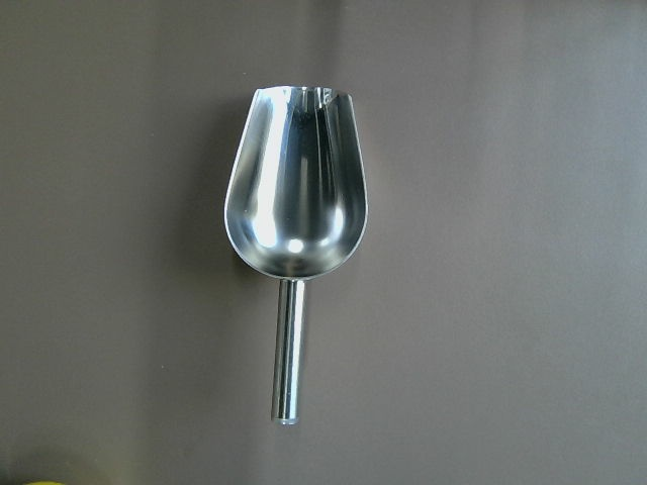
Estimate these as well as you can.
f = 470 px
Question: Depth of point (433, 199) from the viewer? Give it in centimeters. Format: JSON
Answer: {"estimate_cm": 35.4}

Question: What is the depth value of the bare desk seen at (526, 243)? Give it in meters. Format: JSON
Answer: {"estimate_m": 0.353}

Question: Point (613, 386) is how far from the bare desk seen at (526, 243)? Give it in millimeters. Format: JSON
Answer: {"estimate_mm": 128}

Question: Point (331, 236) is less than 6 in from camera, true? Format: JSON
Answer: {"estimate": false}

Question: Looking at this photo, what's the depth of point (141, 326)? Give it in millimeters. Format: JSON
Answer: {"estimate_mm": 360}

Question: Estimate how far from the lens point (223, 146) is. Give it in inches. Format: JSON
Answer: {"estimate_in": 14.0}

